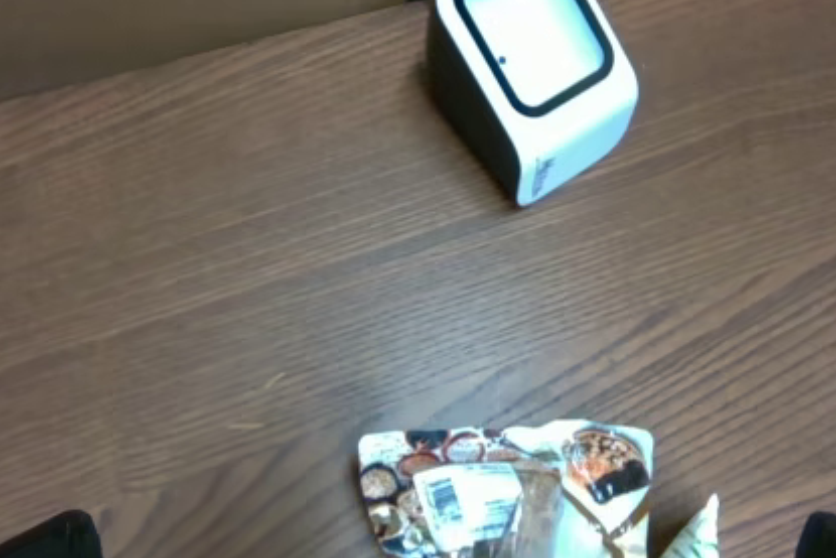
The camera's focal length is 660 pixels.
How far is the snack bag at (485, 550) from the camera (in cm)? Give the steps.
Real size ≈ 13.2 cm
Endpoints: (384, 551), (646, 549)
Size in the image = √((646 − 384)² + (551 − 549)²) = 262 px
Depth = focal length × real size ÷ size in the image = 660 × 13.2 ÷ 262 = 33.3 cm
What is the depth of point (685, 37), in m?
0.46
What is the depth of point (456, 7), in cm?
33.9
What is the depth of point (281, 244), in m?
0.39
